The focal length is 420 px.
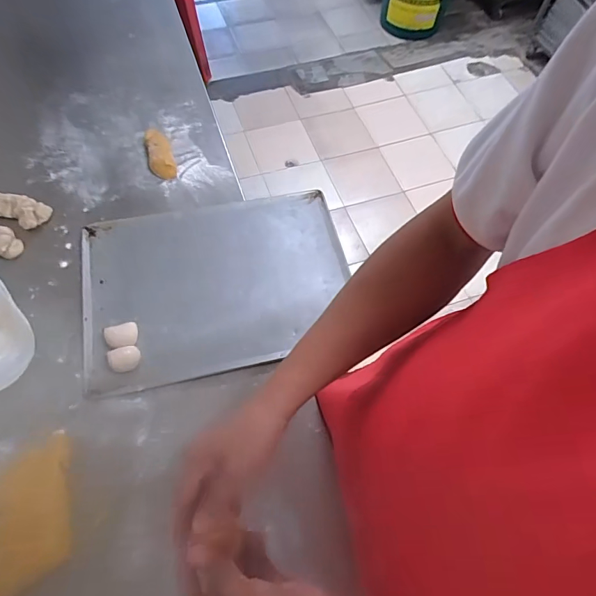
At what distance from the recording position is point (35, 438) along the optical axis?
0.601m

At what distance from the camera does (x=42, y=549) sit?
0.527 metres

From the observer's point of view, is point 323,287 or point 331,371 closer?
point 331,371

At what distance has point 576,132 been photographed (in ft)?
0.735

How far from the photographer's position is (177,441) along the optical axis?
0.612m

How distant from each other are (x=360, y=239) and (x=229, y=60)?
63.60 inches

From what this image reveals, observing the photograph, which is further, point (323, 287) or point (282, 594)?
point (323, 287)

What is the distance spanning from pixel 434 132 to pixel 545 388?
7.201ft

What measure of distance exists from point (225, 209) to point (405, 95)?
1893 mm

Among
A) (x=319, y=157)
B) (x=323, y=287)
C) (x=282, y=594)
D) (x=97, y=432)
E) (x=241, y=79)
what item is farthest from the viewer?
(x=241, y=79)

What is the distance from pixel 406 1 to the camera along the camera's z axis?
2355 mm

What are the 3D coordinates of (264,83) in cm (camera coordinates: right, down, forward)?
(-18.8, -121.6, 236.6)

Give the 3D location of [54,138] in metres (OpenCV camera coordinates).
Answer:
(-0.519, -0.340, 0.889)

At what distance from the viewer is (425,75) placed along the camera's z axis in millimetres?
2345

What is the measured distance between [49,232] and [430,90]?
2171 mm

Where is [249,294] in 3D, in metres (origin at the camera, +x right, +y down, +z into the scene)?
(-0.085, -0.007, 0.729)

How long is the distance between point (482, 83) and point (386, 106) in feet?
1.884

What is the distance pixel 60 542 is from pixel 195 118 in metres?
0.828

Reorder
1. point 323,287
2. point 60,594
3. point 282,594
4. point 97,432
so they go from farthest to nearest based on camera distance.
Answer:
1. point 323,287
2. point 97,432
3. point 60,594
4. point 282,594

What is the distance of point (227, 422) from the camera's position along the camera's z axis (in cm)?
39.7

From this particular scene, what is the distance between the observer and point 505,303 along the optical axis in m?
0.264

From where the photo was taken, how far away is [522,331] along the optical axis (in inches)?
9.36

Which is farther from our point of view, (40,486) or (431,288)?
(40,486)
